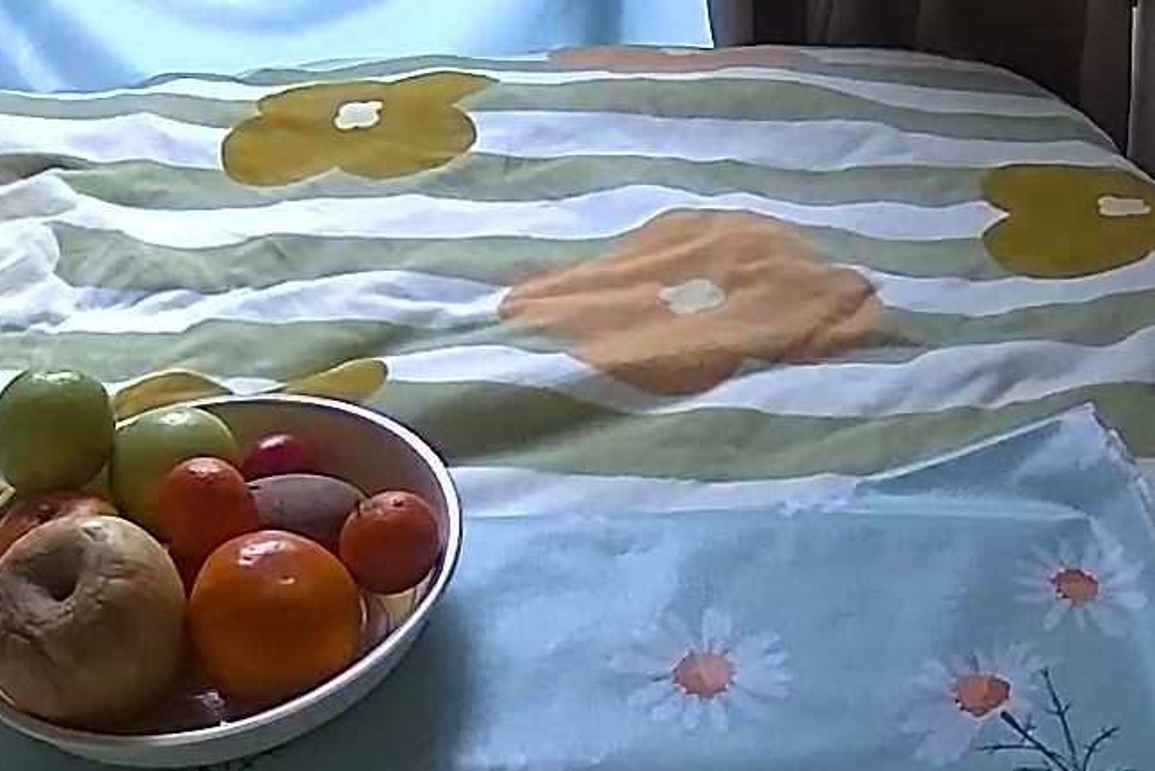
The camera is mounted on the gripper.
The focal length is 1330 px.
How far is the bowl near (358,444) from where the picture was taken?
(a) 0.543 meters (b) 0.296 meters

a

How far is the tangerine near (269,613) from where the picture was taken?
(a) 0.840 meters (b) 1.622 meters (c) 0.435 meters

c

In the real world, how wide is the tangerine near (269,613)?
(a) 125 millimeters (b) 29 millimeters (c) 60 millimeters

c

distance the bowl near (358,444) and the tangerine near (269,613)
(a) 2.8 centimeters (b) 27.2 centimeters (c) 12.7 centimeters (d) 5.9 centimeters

c

